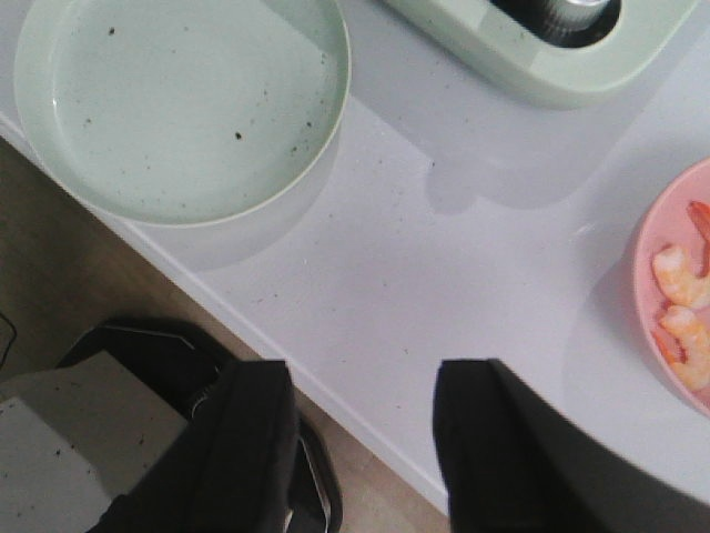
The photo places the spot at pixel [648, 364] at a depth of 0.263 m.
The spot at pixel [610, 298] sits 0.307 m from the camera.
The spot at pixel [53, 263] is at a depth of 1.070 m.
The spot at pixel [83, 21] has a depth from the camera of 0.326 m.
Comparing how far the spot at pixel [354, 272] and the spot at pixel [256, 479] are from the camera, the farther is the spot at pixel [354, 272].
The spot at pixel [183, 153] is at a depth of 0.312 m.
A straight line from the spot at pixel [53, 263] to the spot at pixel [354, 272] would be 0.958 m long.
